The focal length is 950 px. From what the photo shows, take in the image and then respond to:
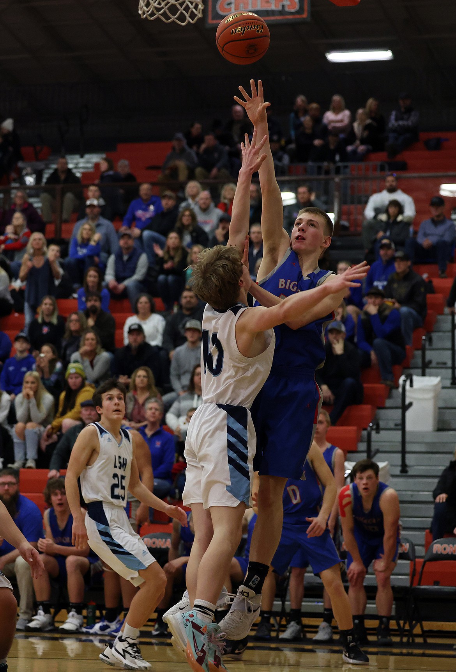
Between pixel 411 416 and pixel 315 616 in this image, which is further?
pixel 411 416

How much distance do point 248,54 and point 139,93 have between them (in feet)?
58.2

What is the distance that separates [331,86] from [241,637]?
18.8 meters

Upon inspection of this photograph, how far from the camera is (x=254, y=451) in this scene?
4.93m

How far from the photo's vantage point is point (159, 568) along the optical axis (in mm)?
6883

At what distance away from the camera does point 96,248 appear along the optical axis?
14406 mm

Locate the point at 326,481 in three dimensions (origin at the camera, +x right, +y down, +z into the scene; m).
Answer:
(0.79, 1.17, 7.67)

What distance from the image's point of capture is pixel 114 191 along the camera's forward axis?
15.4m

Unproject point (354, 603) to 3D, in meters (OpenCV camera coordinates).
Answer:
(1.10, 2.33, 8.27)

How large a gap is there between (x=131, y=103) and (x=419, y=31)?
7556 millimetres

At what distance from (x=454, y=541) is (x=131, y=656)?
3.41 metres

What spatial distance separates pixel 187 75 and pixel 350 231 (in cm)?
968

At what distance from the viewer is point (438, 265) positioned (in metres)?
13.8

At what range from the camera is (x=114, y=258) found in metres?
14.1

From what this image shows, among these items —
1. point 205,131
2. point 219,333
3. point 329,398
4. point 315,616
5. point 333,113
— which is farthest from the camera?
point 205,131

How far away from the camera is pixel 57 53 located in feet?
70.0

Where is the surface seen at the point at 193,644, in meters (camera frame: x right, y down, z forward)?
(-0.16, 1.45, 4.49)

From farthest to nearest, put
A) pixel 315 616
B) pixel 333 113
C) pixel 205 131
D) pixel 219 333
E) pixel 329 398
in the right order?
pixel 205 131
pixel 333 113
pixel 329 398
pixel 315 616
pixel 219 333

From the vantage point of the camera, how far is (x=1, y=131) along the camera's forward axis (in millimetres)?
20297

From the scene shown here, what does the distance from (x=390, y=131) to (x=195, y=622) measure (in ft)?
50.3

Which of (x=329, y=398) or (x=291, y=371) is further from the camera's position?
(x=329, y=398)

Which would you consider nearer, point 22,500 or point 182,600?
point 182,600

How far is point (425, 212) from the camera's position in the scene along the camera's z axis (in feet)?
45.9
